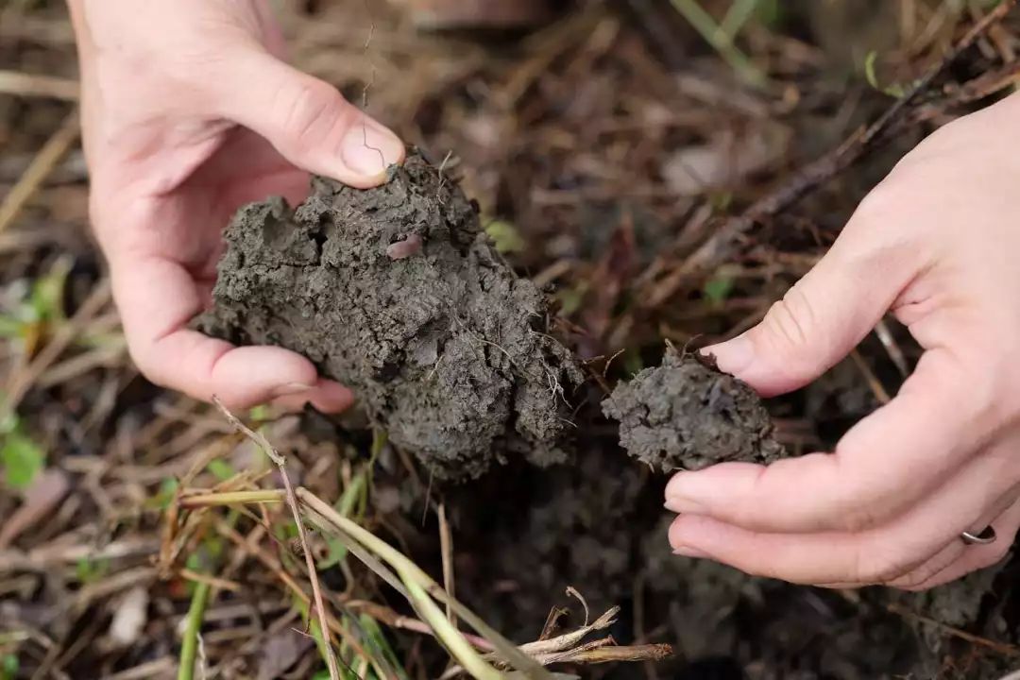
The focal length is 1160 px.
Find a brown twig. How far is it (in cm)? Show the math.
Position in the image: (447, 559)
Opposite edges: (442, 502), (454, 625)
Apparent size = √((454 - 442)² + (625 - 502)²) = 124 px
Real size ≈ 3.4 cm
Distance from the camera = focal length × real size / apparent size = 1160 × 3.4 / 124 = 31.8 cm
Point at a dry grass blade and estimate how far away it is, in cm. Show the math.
Position in the image: (570, 637)
Opposite edges: (525, 653), (620, 612)
Apparent size = √((620 - 525)² + (653 - 612)²) = 103 px
Real size ≈ 2.4 cm
Distance from the camera = focal length × real size / apparent size = 1160 × 2.4 / 103 = 27.0 cm
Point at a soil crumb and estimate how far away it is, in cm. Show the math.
Position in the image: (403, 315)
Opposite edges: (241, 211), (569, 425)
Apparent size = √((569 - 241)² + (425 - 211)²) = 392 px
Real size ≈ 9.8 cm
Distance from the camera = focal length × real size / apparent size = 1160 × 9.8 / 392 = 29.0 cm
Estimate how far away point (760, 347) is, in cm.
26.6
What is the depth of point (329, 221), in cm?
29.8
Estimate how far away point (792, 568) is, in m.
0.27
